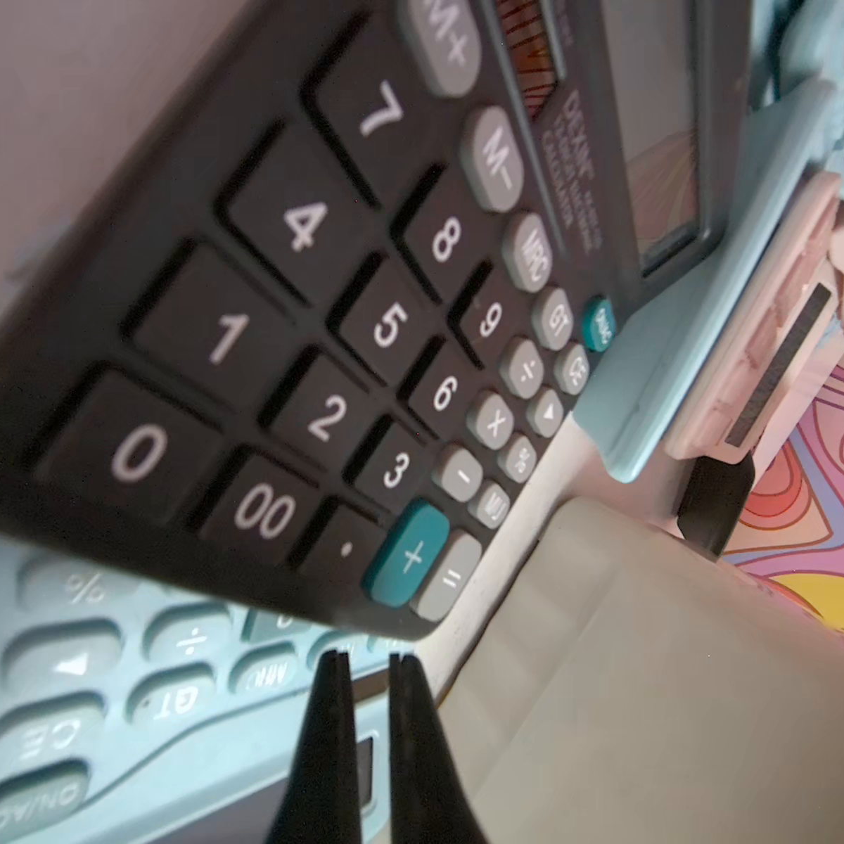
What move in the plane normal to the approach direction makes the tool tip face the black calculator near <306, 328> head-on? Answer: Left by 1.3 centimeters, up by 6.8 centimeters
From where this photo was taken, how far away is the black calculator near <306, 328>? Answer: Approximately 6.7 centimeters
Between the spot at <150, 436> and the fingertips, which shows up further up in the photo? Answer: The spot at <150, 436>
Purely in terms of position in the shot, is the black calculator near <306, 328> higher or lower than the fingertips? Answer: Higher
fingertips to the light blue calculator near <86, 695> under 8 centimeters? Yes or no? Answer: Yes
